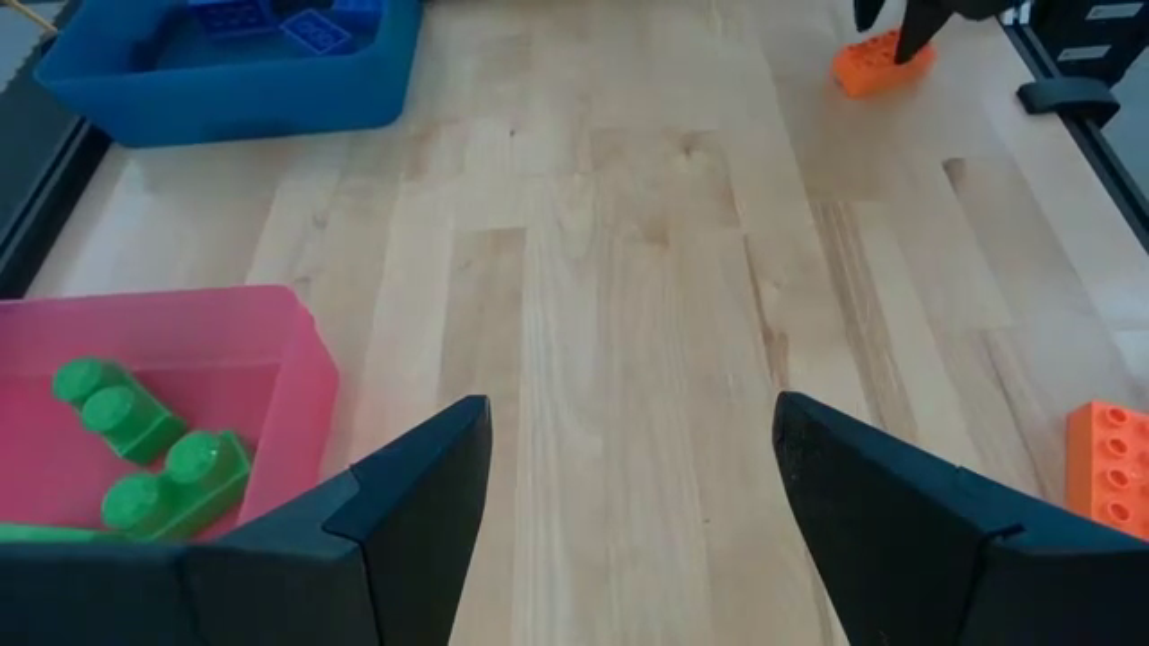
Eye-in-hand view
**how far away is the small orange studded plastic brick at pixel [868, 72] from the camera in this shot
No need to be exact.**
Looks like 0.42 metres.

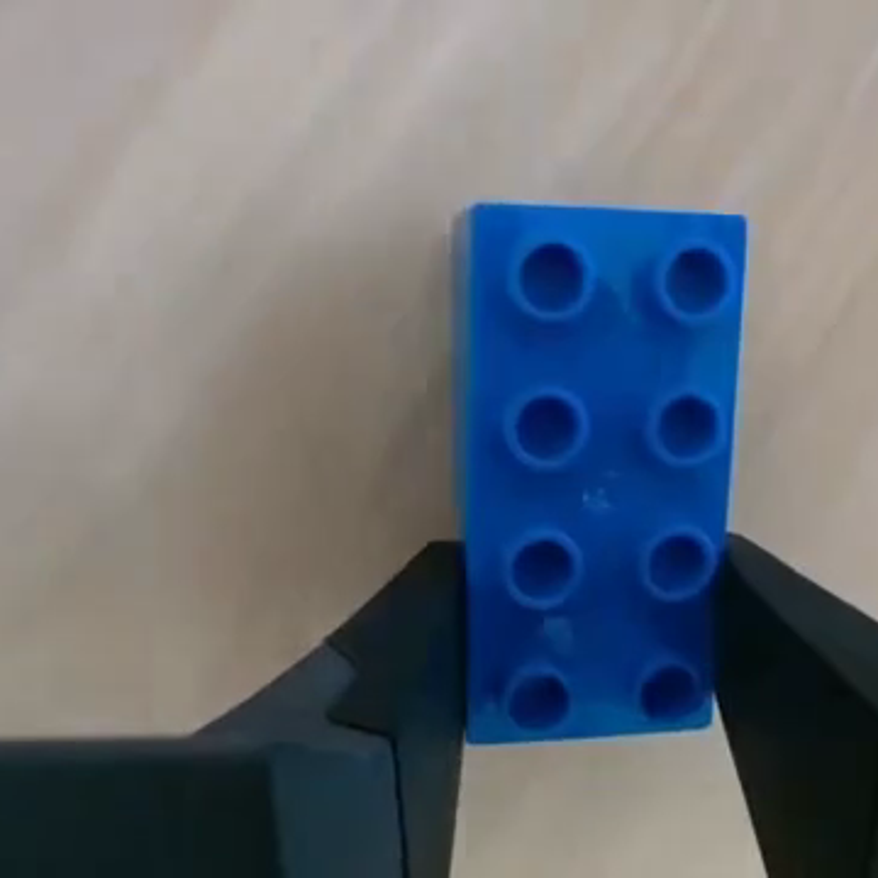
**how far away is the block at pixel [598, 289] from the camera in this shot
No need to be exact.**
Looks like 0.09 metres.

